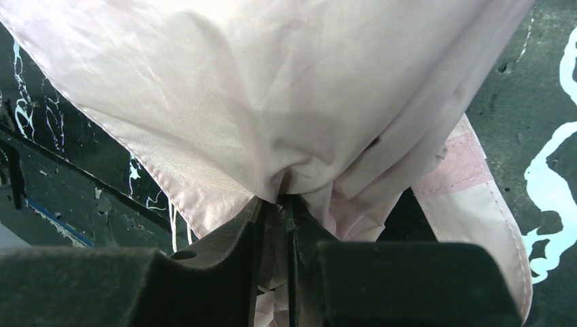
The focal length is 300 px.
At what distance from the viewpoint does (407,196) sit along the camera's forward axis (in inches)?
5.03

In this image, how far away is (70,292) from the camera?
3.0 centimetres

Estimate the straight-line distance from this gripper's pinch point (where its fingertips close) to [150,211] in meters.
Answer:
0.114

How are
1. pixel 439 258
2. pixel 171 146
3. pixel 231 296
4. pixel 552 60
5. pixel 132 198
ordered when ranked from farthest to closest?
1. pixel 132 198
2. pixel 171 146
3. pixel 552 60
4. pixel 231 296
5. pixel 439 258

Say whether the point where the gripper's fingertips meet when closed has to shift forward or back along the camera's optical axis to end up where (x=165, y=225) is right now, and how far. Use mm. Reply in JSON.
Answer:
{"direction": "forward", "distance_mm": 61}

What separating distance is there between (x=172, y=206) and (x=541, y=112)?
19.8 cm

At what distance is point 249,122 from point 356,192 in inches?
2.17

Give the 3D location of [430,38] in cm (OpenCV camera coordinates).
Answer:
(4.6, -4.2, 9.6)

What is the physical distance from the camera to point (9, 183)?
0.289m

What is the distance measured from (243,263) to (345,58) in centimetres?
7.7

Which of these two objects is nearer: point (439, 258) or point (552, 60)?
point (439, 258)

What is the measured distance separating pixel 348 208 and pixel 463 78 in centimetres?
6.8

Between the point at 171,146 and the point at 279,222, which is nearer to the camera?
the point at 279,222

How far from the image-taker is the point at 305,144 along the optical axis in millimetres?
121

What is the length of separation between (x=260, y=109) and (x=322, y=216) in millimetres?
53

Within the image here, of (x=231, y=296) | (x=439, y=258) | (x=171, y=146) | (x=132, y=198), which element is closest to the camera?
(x=439, y=258)

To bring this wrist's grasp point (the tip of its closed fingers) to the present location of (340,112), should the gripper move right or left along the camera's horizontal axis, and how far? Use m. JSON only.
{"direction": "right", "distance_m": 0.027}

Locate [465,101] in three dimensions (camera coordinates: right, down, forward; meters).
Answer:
(0.064, -0.024, 0.107)

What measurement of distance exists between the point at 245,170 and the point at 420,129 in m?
0.077

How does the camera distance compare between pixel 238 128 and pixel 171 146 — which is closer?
pixel 238 128

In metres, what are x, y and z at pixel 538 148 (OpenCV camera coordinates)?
(0.088, -0.006, 0.103)

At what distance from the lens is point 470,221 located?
0.385 feet

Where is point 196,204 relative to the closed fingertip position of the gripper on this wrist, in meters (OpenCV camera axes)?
(-0.046, 0.004, 0.024)

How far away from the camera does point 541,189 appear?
0.106 m

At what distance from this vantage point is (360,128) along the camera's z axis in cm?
11.2

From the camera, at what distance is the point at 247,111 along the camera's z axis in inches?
4.99

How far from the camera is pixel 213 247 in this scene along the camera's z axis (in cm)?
8.0
